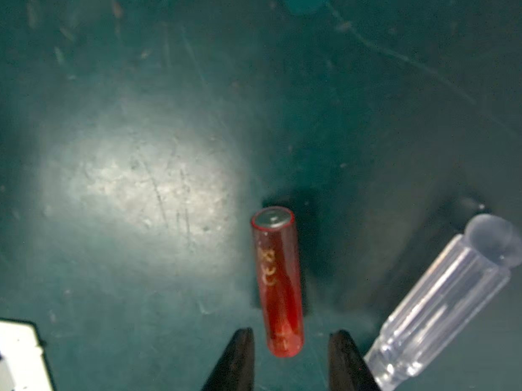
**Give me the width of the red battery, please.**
14 mm

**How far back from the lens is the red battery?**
90 mm

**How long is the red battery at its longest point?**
52 mm

